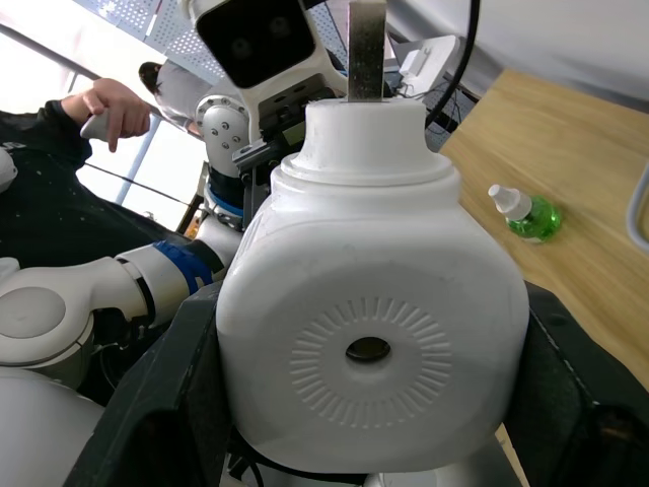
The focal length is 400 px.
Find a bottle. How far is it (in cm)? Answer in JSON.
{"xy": [532, 217], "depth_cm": 38.9}
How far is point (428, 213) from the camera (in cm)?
6.8
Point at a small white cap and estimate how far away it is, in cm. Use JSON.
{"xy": [512, 203], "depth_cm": 38.4}
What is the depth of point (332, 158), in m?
0.069
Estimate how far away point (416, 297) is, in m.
0.068
